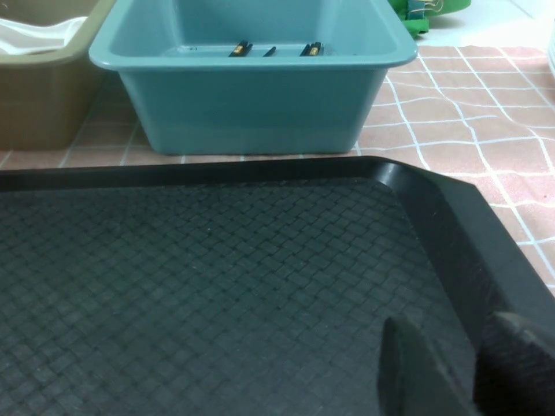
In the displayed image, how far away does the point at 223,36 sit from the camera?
2.014 ft

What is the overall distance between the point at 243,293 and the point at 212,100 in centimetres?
15.1

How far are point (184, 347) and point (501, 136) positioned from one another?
1.119 feet

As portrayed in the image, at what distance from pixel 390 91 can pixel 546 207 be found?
20.4 cm

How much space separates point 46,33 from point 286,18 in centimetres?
27.2

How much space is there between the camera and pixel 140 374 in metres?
0.267

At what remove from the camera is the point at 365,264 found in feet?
1.099

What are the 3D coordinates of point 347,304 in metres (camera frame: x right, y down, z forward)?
(0.041, 0.057, 0.307)

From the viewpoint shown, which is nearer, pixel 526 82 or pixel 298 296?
pixel 298 296

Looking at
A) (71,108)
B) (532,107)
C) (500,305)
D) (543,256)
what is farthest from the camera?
(532,107)

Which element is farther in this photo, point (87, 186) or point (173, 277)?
point (87, 186)

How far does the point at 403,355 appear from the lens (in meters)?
0.094

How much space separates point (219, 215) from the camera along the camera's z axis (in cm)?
37.1

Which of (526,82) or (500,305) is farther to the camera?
(526,82)

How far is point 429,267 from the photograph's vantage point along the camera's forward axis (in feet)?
1.097

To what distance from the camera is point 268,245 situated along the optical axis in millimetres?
348

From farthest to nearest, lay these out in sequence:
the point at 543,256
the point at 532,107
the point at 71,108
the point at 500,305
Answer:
the point at 532,107
the point at 71,108
the point at 543,256
the point at 500,305

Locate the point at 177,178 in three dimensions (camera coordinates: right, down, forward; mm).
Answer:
(-76, -22, 398)

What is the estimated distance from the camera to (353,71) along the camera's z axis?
37.2cm

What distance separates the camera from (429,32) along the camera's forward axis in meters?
0.669

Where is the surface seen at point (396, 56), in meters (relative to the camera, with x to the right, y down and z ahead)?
(0.083, -0.106, 0.374)

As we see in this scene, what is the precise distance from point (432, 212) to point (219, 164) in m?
0.160

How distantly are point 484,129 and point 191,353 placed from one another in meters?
0.344
